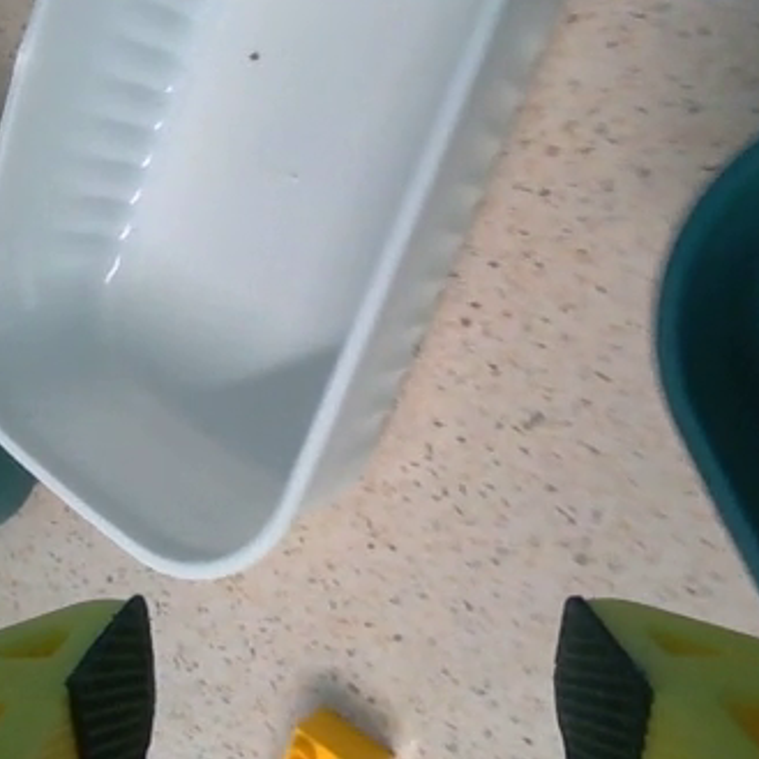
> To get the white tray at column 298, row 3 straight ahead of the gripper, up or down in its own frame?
Move the gripper up.
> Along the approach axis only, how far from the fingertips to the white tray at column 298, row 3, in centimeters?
Looks like 27.0 centimeters.
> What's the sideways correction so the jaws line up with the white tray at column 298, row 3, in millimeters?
Just about 18 millimeters to the left.
